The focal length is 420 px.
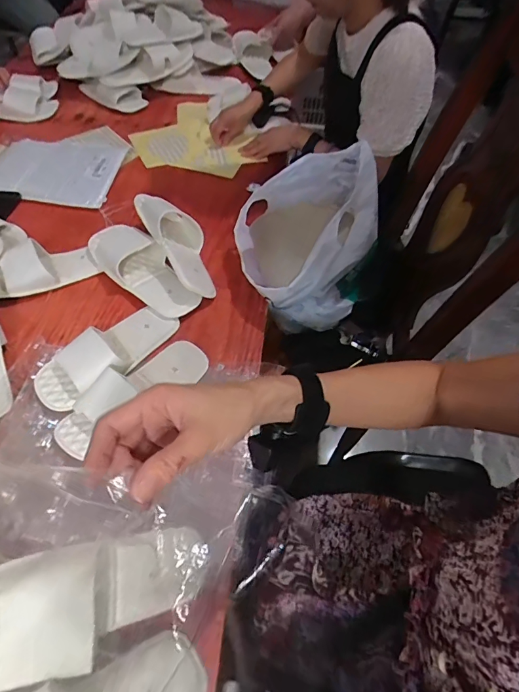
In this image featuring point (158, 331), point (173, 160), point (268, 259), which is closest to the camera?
point (158, 331)

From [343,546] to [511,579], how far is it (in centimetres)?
32.1

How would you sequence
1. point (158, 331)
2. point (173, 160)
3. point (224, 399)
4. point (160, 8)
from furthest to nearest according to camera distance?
point (160, 8)
point (173, 160)
point (158, 331)
point (224, 399)

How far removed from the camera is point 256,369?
0.689m

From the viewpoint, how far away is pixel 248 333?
0.739 metres

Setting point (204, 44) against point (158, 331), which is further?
point (204, 44)

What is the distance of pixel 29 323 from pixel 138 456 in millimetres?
535

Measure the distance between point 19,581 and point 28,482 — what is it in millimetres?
158

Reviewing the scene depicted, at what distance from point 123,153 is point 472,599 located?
1.099 metres

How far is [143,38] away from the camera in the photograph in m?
1.290

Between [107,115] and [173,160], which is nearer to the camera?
[173,160]

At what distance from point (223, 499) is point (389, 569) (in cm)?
22.3

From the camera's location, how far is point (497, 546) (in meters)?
0.276

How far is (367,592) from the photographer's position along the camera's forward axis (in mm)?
445

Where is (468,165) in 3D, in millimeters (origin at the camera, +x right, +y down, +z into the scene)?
(351, -304, 704)

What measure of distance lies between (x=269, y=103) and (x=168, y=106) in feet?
1.102

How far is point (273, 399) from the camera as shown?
1.105 ft

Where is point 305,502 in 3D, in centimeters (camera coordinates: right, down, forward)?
(6.5, 22.1, 58.9)

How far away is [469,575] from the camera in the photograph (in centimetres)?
28.2

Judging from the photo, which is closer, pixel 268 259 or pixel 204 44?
pixel 268 259

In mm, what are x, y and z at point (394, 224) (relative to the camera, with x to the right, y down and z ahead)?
(283, -255, 877)

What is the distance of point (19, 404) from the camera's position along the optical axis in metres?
0.627

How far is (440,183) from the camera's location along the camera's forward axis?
2.428 ft
